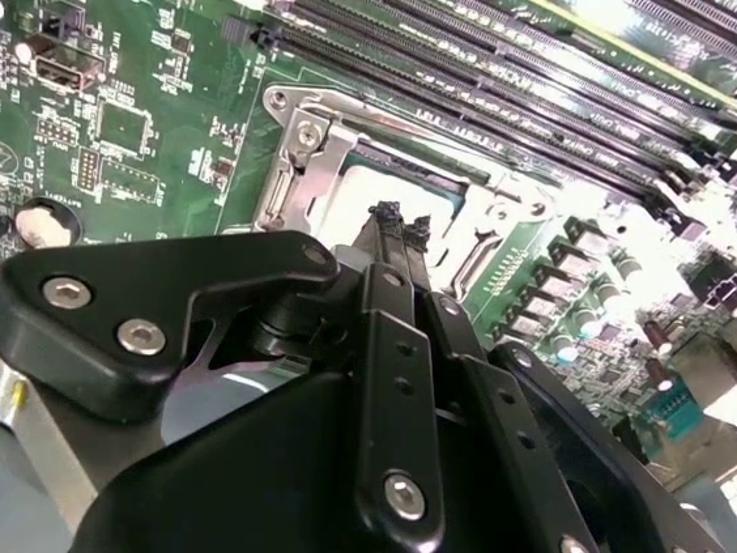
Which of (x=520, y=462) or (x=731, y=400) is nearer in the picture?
(x=520, y=462)

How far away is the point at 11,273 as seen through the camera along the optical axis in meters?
0.069

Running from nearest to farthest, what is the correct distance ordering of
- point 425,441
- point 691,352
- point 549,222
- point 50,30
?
point 425,441 < point 50,30 < point 549,222 < point 691,352

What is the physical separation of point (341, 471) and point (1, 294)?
0.168ft

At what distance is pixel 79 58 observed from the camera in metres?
0.152

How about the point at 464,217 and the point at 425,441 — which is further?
the point at 464,217

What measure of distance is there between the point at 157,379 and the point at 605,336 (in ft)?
0.629

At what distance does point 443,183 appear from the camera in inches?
6.73

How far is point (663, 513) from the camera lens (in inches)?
3.44

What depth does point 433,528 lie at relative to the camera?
0.199 feet

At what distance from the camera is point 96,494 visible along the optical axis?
6.1 cm

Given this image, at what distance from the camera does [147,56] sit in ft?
0.507

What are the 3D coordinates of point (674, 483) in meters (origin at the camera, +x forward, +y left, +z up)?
(0.226, -0.132, -0.089)

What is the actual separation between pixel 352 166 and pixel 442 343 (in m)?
0.078

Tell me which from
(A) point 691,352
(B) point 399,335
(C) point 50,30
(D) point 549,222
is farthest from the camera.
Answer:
(A) point 691,352

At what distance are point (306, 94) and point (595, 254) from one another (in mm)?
115

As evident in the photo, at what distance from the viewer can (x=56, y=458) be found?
0.066 metres

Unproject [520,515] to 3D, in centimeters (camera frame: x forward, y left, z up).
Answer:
(6.9, -2.0, -3.2)

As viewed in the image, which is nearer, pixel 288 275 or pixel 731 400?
pixel 288 275

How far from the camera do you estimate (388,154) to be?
166 mm

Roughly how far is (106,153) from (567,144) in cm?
15.3

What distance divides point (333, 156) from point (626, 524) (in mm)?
123

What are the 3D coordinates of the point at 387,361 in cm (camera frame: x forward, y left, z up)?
(8.6, -0.3, -1.4)
